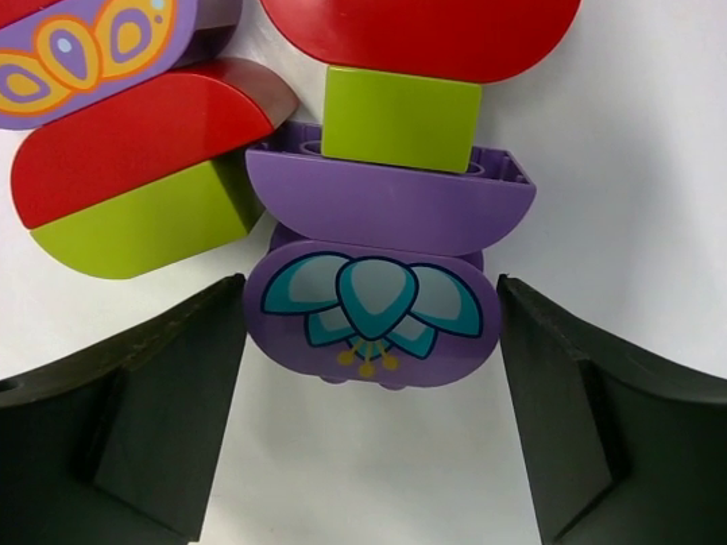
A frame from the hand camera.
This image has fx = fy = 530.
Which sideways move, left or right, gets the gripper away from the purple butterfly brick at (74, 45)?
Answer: right
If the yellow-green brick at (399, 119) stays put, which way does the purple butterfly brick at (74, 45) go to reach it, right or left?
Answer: right
